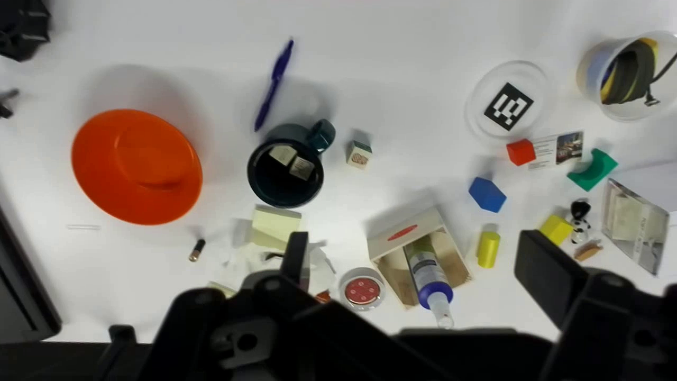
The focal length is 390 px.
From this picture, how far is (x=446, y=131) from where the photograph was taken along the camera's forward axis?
1.967 feet

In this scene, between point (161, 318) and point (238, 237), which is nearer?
point (238, 237)

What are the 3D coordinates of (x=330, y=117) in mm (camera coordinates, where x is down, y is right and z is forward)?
(-115, -16, 587)

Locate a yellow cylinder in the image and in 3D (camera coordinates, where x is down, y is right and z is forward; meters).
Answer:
(487, 250), at (0.099, 0.256, 0.677)

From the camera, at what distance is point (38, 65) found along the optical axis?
0.54m

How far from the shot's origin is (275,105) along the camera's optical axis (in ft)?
1.89

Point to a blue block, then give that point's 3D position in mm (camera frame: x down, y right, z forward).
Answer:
[487,194], at (1, 226, 599)

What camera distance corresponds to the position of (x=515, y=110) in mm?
586

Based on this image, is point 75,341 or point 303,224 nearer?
point 303,224

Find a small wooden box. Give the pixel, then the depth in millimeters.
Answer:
(396, 234), 654 millimeters

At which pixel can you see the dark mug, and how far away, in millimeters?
[290, 133], 540 millimeters

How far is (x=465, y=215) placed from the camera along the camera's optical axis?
0.67 metres

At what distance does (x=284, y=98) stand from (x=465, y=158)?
11.78 inches

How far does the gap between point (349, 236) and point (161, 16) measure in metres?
0.43

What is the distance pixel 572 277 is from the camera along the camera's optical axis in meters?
0.12

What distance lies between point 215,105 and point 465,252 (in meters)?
0.49

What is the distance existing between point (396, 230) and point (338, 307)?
57.6 centimetres

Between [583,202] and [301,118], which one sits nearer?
[301,118]

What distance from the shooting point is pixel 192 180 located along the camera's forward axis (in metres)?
0.59

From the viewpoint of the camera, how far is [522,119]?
59.2 centimetres

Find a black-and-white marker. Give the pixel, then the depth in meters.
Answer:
(509, 106), 0.583 meters

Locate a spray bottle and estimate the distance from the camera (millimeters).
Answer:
(429, 270), 591 millimeters

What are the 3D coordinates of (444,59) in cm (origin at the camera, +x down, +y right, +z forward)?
(-19.1, 14.6, 55.2)
